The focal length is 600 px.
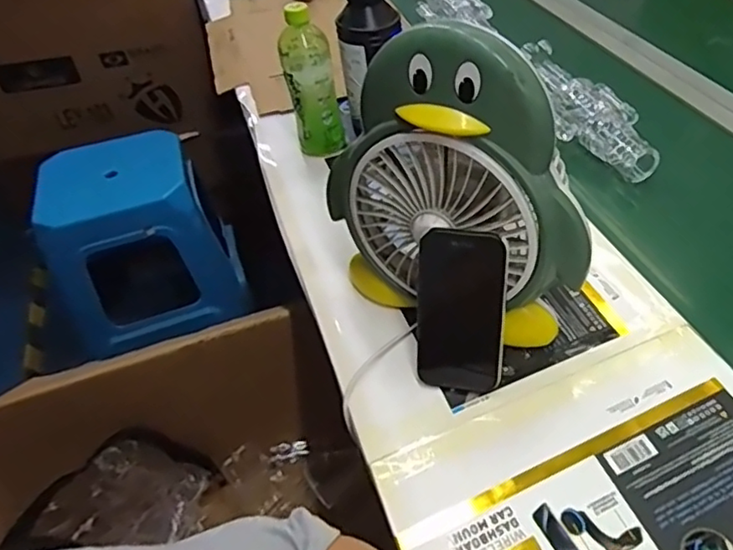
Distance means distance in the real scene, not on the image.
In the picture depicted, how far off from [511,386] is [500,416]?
3.2 cm

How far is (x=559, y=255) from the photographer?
0.512 meters

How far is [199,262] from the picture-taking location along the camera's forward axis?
1.390 m

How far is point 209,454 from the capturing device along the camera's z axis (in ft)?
2.982

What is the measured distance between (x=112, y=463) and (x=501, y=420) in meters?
0.560

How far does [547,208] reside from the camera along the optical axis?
19.22 inches

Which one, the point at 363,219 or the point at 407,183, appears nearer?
the point at 407,183

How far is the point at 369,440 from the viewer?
1.775ft

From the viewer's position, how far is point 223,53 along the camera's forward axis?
110.5 centimetres

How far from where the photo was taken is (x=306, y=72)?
764mm

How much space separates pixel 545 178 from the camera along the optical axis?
47.2cm

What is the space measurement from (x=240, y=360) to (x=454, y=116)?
19.79 inches

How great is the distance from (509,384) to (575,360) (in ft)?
0.229

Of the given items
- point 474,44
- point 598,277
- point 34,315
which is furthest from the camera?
point 34,315

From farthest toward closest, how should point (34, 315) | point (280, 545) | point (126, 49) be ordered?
point (34, 315), point (126, 49), point (280, 545)

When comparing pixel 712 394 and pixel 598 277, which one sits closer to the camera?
pixel 712 394

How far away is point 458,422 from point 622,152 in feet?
1.428

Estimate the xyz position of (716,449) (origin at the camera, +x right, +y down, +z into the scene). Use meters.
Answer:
(0.291, 0.146, 0.483)

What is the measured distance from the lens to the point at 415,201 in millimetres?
531

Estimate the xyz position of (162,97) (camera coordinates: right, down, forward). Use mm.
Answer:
(-502, -449, 1558)

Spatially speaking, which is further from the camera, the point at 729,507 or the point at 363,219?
the point at 363,219

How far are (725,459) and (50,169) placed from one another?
4.635 feet

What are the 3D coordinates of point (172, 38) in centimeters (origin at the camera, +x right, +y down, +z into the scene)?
(-47.6, -59.3, 152.5)
